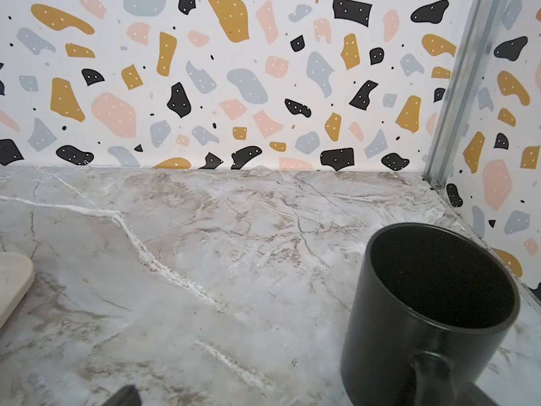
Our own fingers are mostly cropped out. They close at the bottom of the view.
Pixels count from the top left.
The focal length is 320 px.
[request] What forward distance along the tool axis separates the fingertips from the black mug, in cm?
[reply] 11.4 centimetres
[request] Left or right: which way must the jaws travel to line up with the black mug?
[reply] Right
